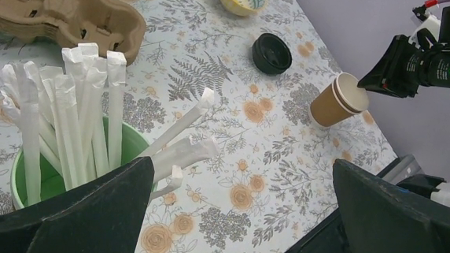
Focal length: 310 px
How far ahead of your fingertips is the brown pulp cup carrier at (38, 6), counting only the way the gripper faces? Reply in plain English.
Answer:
Close to 31.0cm.
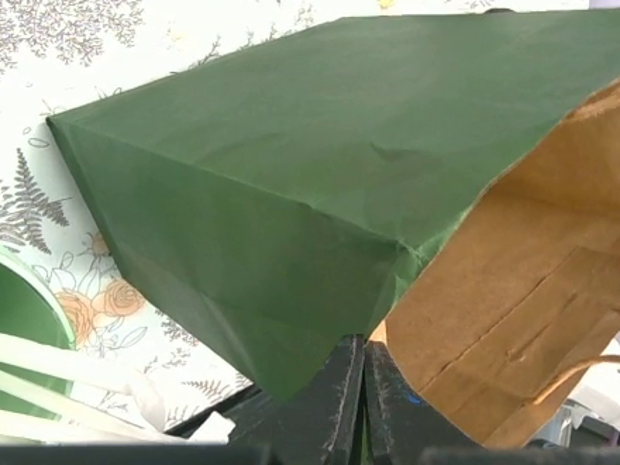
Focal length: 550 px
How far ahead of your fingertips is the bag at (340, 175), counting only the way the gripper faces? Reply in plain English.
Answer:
Close to 4.0cm.
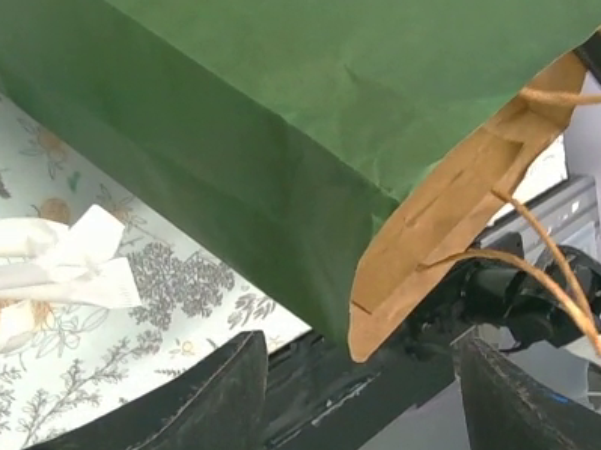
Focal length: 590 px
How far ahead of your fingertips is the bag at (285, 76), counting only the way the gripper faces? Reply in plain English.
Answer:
Close to 7.8cm.
